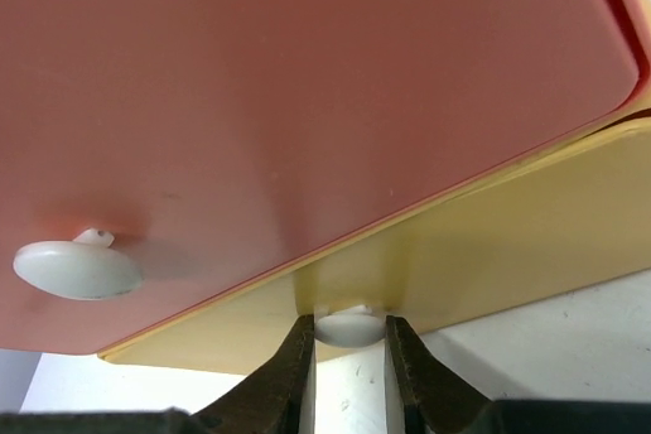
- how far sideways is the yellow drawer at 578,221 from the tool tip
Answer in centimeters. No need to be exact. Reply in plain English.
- Approximately 5 cm to the right.
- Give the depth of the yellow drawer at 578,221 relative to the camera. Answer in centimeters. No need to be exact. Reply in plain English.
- The depth is 10 cm.
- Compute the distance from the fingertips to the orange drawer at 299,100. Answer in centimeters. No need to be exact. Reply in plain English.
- Distance is 9 cm.
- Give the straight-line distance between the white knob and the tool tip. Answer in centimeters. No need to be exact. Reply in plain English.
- About 1 cm from the white knob.
